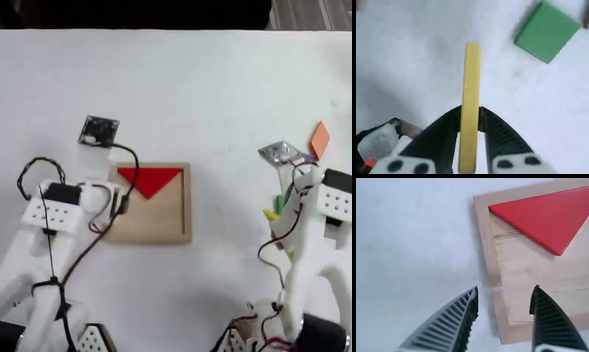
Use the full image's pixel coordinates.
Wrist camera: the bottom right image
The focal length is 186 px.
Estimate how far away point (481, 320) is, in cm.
15.8
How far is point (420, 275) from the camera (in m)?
0.16
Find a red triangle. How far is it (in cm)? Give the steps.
Position in the image: (550, 217)
Endpoints: (548, 194), (560, 254)
Size in pixels = sqrt((560 - 548)**2 + (254 - 194)**2) = 61 px
Physical size ~ 4.8 cm
Distance from the camera = focal length * physical size / size in pixels = 186 * 4.8 / 61 = 14.6 cm
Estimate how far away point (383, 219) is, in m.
0.15
